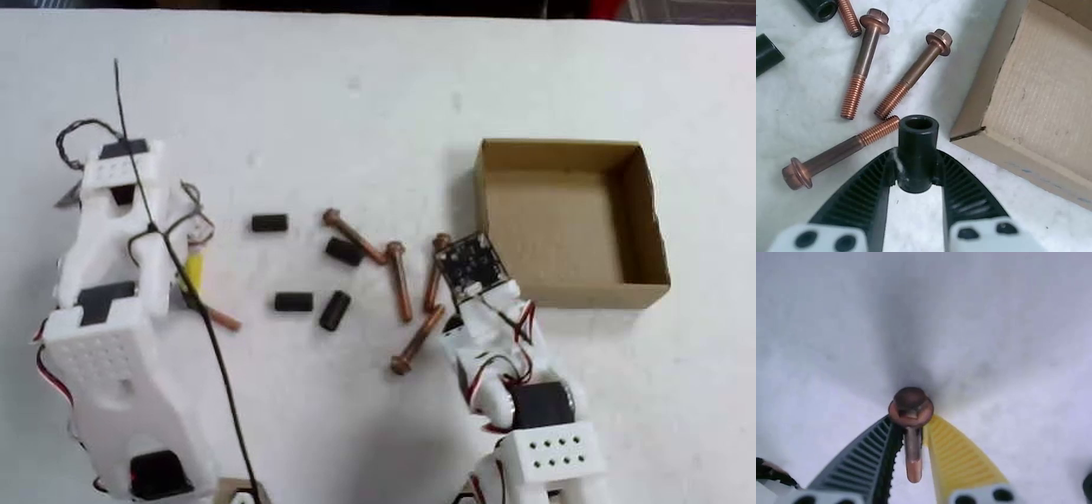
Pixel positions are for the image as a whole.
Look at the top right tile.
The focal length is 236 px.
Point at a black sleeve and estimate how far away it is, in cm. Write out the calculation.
Position in the image: (917, 149)
Endpoints: (913, 193), (919, 115)
Apparent size = sqrt((919 - 913)^2 + (193 - 115)^2) = 78 px
Physical size ≈ 4.3 cm
Distance from the camera = focal length * physical size / apparent size = 236 * 4.3 / 78 = 13.0 cm
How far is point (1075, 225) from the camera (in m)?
0.211
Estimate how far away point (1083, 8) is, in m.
0.215
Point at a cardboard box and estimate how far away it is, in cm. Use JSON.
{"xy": [1039, 89], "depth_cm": 21.5}
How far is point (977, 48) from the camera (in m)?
0.205
